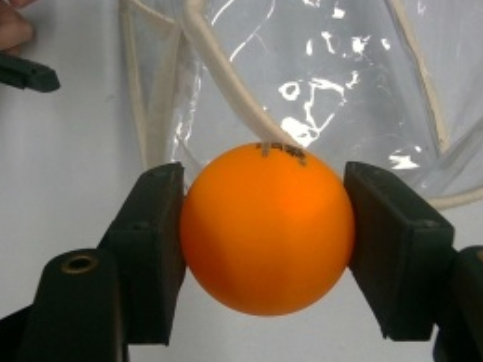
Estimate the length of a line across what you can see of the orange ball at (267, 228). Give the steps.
Real size ≈ 4.2 cm
Edges: (267, 143), (267, 314)
Size in the image = 314 - 143 = 171 px
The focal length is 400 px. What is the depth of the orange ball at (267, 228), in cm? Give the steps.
Distance = focal length × real size / size in the image = 400 × 4.2 / 171 = 9.8 cm
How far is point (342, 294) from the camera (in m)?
0.304
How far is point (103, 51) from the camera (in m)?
0.356
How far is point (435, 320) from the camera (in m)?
0.082
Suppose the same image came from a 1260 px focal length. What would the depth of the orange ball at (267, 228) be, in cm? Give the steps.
Distance = focal length × real size / size in the image = 1260 × 4.2 / 171 = 30.9 cm
